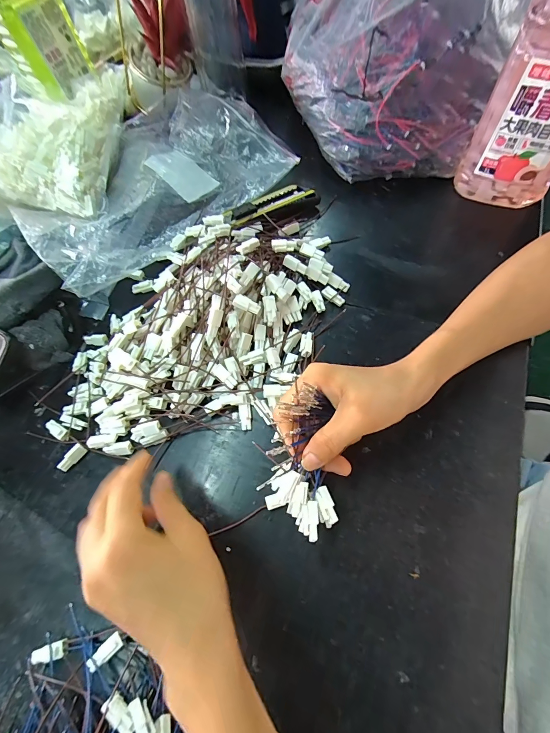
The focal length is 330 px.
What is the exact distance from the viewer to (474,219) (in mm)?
400

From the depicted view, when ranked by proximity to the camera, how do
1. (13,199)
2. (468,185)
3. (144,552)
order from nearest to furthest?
(144,552) → (468,185) → (13,199)

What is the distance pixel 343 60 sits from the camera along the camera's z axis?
1.168ft

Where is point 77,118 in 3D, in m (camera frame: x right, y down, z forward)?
(-0.249, -0.312, 0.420)

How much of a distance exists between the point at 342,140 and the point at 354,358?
0.26 metres

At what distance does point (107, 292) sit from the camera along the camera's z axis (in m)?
0.37

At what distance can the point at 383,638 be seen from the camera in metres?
0.23

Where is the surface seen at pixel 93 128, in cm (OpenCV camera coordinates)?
(-22.7, -29.8, 41.9)

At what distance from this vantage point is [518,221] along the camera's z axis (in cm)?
38.8

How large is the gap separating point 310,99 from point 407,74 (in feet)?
0.35

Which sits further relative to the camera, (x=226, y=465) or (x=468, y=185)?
(x=468, y=185)

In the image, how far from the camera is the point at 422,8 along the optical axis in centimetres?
31.4

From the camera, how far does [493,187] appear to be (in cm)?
36.9

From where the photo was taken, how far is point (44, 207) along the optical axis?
16.68 inches

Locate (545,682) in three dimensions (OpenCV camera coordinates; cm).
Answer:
(18.6, 21.7, 23.0)

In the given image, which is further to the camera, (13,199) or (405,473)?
(13,199)

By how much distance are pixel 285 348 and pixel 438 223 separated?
24.4 centimetres

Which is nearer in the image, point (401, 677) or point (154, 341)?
point (401, 677)

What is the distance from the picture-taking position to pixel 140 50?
1.481 feet

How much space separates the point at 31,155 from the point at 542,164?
0.57 metres

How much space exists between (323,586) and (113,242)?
0.40 metres

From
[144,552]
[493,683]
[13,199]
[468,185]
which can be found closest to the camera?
[144,552]

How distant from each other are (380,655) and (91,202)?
0.53 m
